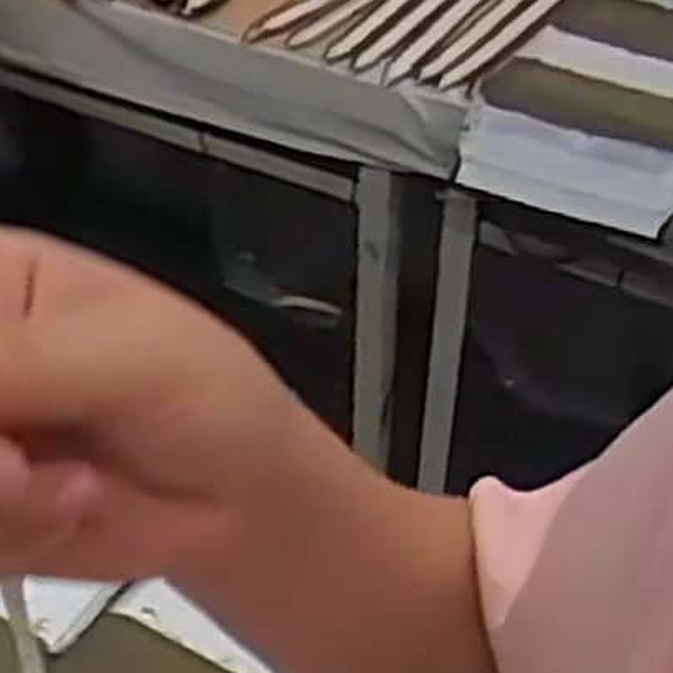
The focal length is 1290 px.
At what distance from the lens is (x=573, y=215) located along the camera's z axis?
1325 mm

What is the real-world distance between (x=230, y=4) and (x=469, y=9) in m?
0.28

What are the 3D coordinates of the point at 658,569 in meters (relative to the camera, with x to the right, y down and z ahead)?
(0.077, 0.055, 0.303)

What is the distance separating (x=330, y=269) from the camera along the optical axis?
171.0 cm

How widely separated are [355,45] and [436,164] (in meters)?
0.16

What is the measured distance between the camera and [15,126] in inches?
67.85

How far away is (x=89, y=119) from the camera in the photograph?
1700 millimetres

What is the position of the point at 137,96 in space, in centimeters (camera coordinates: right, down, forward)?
(-24.6, -29.6, 162.1)

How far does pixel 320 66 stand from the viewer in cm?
143.8

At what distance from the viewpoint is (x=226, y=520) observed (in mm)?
315

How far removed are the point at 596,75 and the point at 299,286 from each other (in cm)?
49.7

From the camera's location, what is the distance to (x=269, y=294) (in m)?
1.71

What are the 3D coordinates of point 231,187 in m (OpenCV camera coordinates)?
(-0.134, -0.190, 1.661)

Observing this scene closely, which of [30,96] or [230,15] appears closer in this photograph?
[230,15]

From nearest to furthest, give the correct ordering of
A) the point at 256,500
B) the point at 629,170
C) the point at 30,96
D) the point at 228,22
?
1. the point at 256,500
2. the point at 629,170
3. the point at 228,22
4. the point at 30,96

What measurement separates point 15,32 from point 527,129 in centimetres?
68.9

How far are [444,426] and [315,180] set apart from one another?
37.0 cm

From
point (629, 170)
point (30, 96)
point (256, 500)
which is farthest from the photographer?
point (30, 96)

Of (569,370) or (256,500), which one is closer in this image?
(256,500)

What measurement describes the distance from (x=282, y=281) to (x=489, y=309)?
0.29 metres

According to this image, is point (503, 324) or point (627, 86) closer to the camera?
point (627, 86)

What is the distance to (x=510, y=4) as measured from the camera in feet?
5.17

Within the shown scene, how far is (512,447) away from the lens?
5.505 feet
